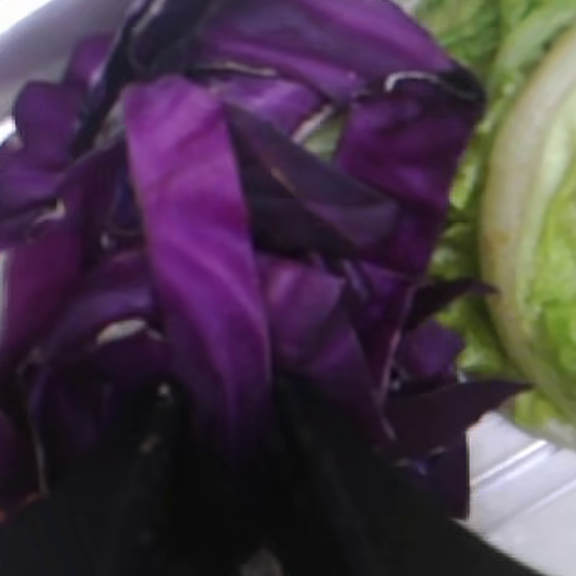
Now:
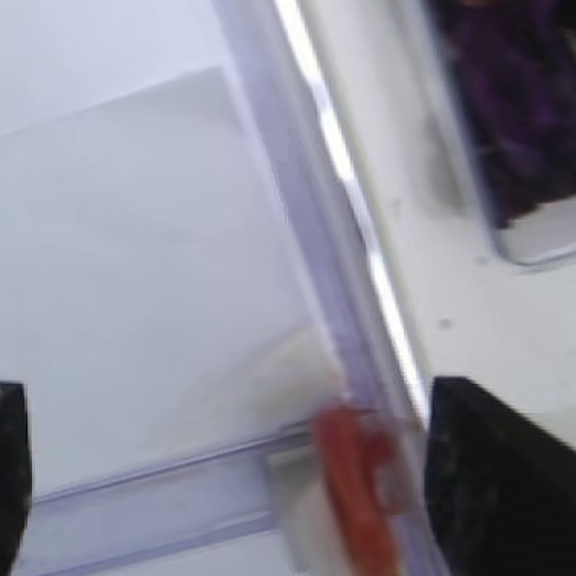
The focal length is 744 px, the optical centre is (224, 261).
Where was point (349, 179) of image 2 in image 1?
out of view
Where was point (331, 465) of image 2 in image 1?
out of view
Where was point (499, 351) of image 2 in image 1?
out of view
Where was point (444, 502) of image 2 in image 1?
on the gripper
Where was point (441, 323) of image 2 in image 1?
out of view
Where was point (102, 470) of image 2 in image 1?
out of view
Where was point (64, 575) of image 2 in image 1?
out of view
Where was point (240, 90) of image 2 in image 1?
out of view
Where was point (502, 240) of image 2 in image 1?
out of view
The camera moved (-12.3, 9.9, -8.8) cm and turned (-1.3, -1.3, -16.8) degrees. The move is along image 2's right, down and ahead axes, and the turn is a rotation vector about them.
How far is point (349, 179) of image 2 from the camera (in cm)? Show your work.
In image 1: out of view, so can't triangulate
Estimated depth ~ 24.8 cm
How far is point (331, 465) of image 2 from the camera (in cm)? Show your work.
In image 1: out of view, so can't triangulate
Estimated depth ~ 21.4 cm
